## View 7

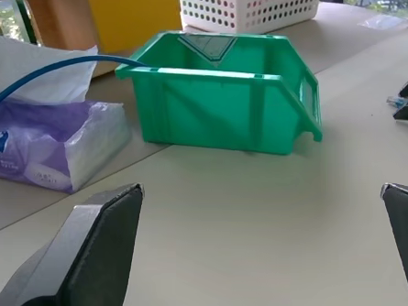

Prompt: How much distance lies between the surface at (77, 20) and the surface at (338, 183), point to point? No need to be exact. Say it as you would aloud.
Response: Thirty-seven centimetres

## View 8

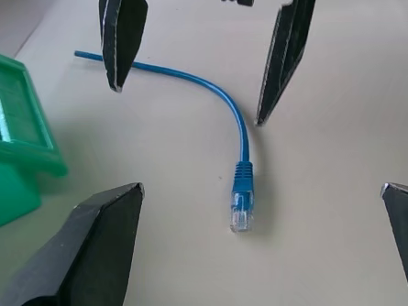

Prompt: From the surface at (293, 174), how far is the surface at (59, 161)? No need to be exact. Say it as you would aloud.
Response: Thirteen centimetres

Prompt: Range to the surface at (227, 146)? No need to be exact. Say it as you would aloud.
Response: Twenty-two centimetres

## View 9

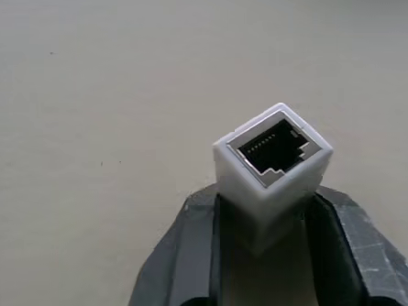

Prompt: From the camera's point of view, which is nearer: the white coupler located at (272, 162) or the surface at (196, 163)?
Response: The white coupler located at (272, 162)

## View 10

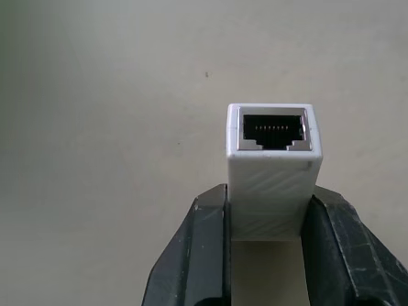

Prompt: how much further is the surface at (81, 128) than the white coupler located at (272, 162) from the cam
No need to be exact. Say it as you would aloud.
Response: Four centimetres

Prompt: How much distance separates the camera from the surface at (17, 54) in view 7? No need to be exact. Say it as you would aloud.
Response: Thirty-two centimetres

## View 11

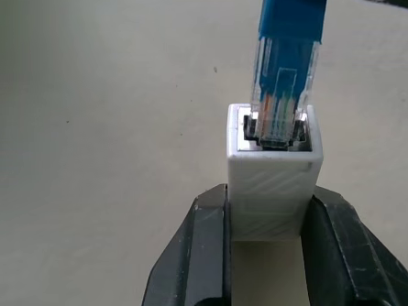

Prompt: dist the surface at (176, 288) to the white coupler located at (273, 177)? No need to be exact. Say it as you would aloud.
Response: Three centimetres

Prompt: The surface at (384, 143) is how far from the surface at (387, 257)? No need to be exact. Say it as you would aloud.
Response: Seven centimetres

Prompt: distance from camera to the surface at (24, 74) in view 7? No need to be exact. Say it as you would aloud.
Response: Thirty-two centimetres

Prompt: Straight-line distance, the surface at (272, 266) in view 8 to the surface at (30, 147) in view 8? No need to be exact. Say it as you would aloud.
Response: Thirteen centimetres

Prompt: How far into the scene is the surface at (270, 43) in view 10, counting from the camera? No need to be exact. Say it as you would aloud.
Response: Thirteen centimetres

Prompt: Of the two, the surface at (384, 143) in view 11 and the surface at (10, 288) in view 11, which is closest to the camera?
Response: The surface at (10, 288) in view 11

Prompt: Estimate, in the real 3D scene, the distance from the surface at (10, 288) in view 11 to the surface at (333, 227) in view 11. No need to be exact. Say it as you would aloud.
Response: Nine centimetres

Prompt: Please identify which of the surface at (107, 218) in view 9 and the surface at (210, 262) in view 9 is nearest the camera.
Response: The surface at (210, 262) in view 9

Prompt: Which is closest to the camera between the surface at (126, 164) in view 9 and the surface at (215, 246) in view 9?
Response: The surface at (215, 246) in view 9

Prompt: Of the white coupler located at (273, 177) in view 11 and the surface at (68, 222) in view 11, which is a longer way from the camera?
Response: The surface at (68, 222) in view 11

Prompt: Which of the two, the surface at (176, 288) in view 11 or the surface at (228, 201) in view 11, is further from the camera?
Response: The surface at (228, 201) in view 11

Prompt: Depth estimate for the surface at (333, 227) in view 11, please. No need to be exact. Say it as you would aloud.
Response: Seven centimetres

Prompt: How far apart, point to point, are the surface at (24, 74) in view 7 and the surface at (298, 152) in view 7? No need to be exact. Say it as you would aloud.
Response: Twenty-five centimetres

